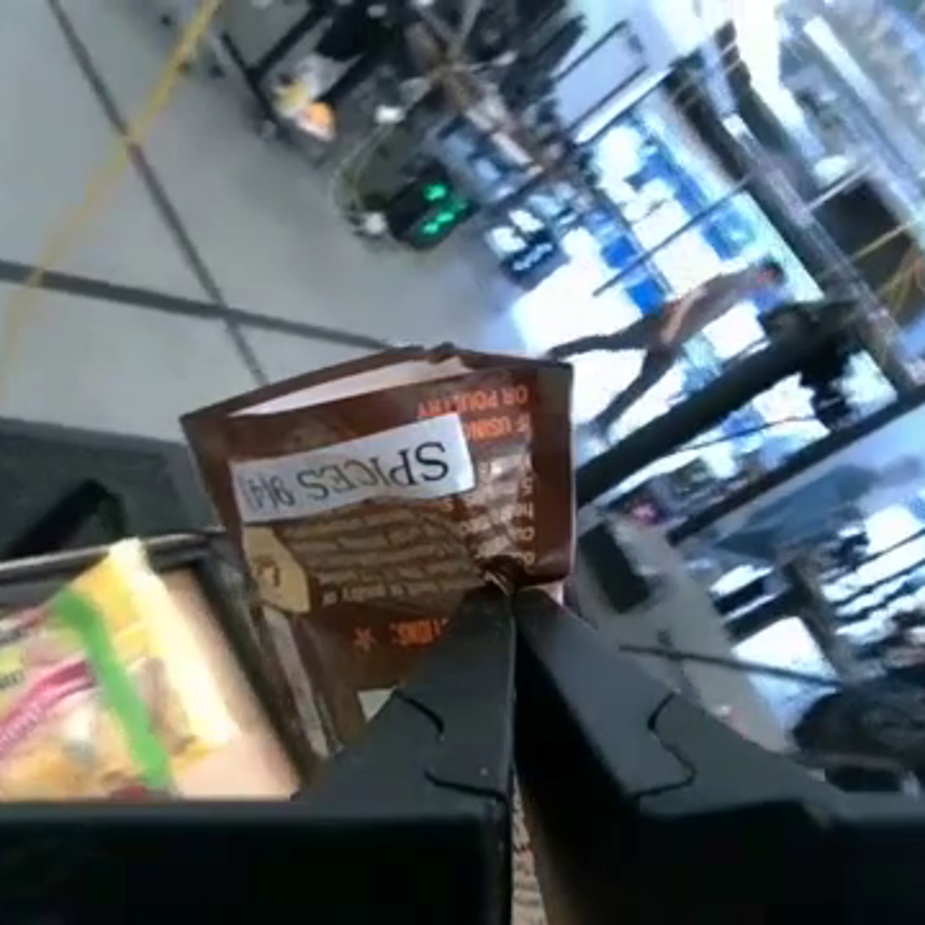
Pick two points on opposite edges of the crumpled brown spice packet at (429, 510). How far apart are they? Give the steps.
Physical span ≈ 4.9 cm
Endpoints: (249, 586), (569, 452)
Apparent span = sqrt((569 - 249)^2 + (586 - 452)^2) = 347 px
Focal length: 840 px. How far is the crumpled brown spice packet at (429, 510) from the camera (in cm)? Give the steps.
Depth = focal length * physical span / apparent span = 840 * 4.9 / 347 = 11.9 cm
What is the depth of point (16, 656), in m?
0.400
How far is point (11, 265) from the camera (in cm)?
208.8
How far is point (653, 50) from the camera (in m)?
4.176
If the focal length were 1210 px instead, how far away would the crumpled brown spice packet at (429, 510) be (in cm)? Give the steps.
Depth = focal length * physical span / apparent span = 1210 * 4.9 / 347 = 17.1 cm
